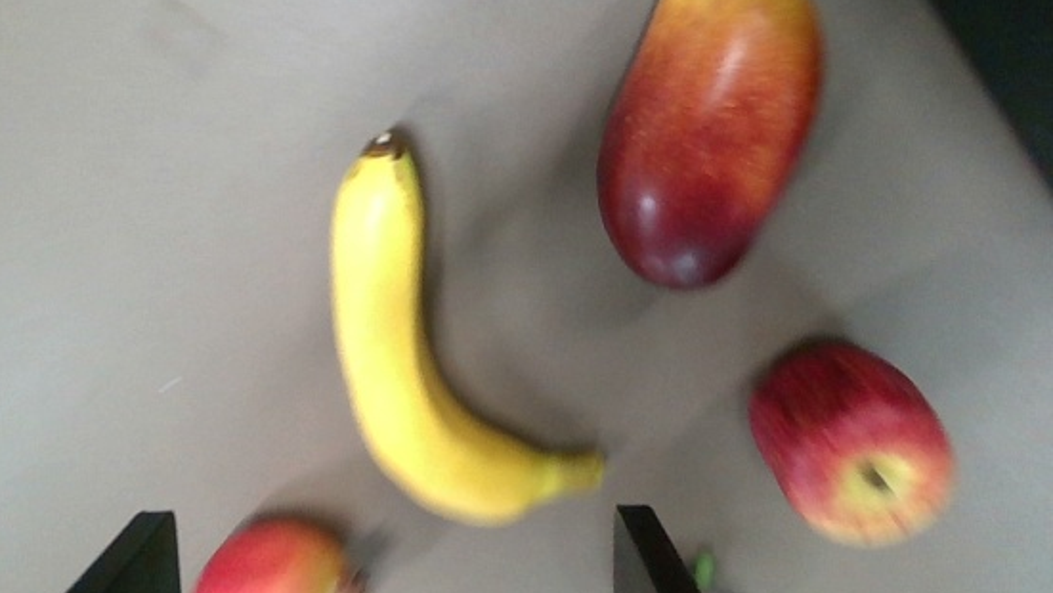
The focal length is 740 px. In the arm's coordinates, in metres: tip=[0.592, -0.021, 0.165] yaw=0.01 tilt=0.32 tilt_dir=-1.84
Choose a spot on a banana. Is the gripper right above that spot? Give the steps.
Banana: at (465, 467)
Where the gripper would land: (456, 240)
Gap right in the image ≈ 0.004 m
Gap up in the image ≈ -0.094 m
Image right, in the arm's axes = (cos(yaw), sin(yaw)) = (cos(0.01), sin(0.01)) = (1.000, 0.010)
Image up, in the arm's axes = (-sin(yaw), cos(yaw)) = (-0.010, 1.000)
Move = gap right × image right + gap up × image up = 0.004 × (1.000, 0.010) + (-0.094) × (-0.010, 1.000) = (0.005, -0.094) m
Target = tip + move = (0.592, -0.021) + (0.005, -0.094) = (0.597, -0.115) m
Distance to move = √(0.005² + (-0.094)²) = 0.094 m
Lined up (within 0.02 m)? 0.094 ≥ 0.02, so no
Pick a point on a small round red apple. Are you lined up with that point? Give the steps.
Small round red apple: at (851, 439)
Where the gripper would land: (456, 240)
Gap right in the image ≈ 0.150 m
Gap up in the image ≈ -0.055 m
Image right, in the arm's axes = (cos(yaw), sin(yaw)) = (cos(0.01), sin(0.01)) = (1.000, 0.010)
Image up, in the arm's axes = (-sin(yaw), cos(yaw)) = (-0.010, 1.000)
Move = gap right × image right + gap up × image up = 0.150 × (1.000, 0.010) + (-0.055) × (-0.010, 1.000) = (0.151, -0.053) m
Target = tip + move = (0.592, -0.021) + (0.151, -0.053) = (0.743, -0.074) m
Distance to move = √(0.151² + (-0.053)²) = 0.160 m
Lined up (within 0.02 m)? 0.160 ≥ 0.02, so no
